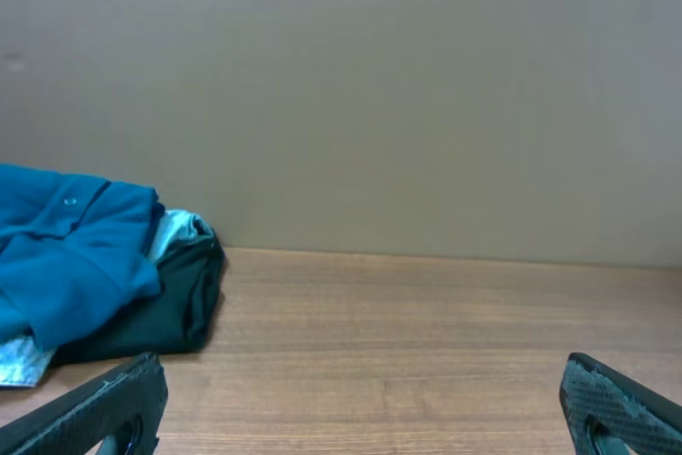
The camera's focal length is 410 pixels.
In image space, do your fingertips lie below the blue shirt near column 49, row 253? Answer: Yes
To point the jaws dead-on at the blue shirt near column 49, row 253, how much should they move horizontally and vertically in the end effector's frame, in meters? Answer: Left 0.301 meters / down 0.119 meters
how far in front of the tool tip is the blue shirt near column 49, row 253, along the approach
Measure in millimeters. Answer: 265 millimeters
